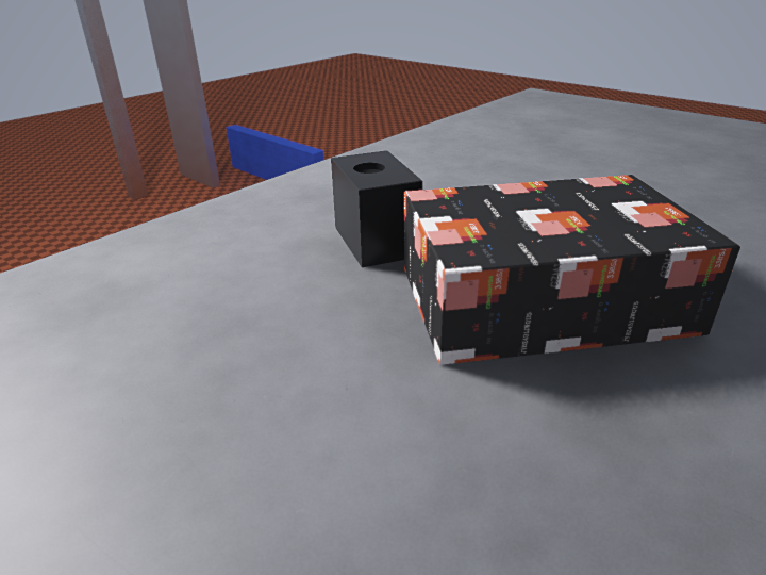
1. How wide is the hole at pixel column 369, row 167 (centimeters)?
2
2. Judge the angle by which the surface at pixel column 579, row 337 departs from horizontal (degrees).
90
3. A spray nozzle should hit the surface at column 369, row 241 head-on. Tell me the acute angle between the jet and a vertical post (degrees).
90
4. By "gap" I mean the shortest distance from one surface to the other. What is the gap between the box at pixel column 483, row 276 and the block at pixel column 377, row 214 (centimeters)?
1
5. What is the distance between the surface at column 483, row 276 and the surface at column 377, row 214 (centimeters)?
11
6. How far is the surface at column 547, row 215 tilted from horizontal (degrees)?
0
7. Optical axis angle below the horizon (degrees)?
32
